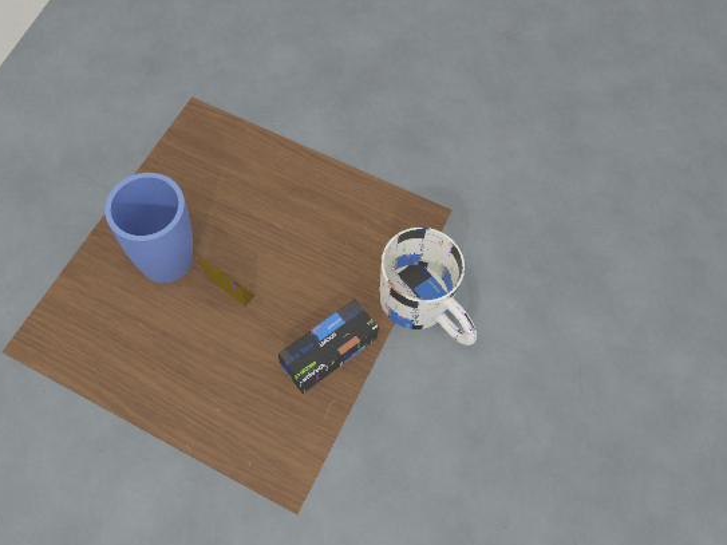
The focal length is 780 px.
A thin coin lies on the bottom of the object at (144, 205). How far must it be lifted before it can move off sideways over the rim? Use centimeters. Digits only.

10.2

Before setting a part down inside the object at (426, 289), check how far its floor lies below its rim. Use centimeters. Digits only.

7.1

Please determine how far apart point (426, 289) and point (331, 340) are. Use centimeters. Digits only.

11.7

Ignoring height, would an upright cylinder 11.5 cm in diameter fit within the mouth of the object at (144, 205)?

Nope.

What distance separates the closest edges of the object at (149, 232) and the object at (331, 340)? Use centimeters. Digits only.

12.9

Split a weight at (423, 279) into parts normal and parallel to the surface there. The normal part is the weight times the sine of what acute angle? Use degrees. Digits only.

90

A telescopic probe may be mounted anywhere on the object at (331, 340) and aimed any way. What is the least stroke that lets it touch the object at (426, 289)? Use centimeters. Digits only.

2.1

